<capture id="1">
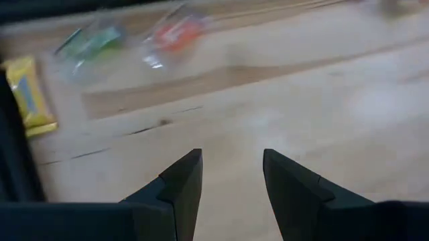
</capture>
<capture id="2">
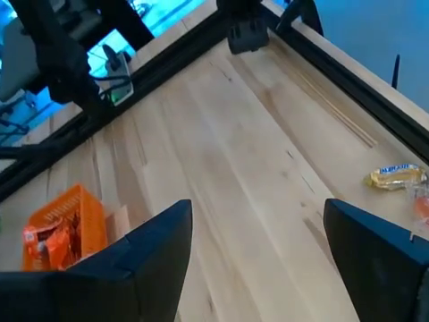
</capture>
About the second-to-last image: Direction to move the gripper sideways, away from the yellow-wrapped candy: right.
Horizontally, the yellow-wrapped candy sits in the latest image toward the right.
